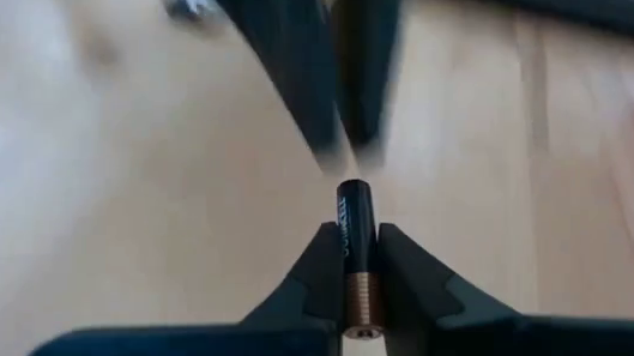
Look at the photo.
(1) In terms of distance to the camera, which is greater: point (28, 155) or point (23, 253)?
Solution: It would be point (28, 155).
(2) At what distance from the camera does point (189, 95) appear?
Solution: It's 21.0 cm away.
(3) If you measured from the camera, would point (318, 131) or point (513, 185) be closer?
Solution: Point (318, 131) is nearer.
(4) I want to know how far point (538, 264) is from the camera.
Solution: Estimated at 16.7 cm.
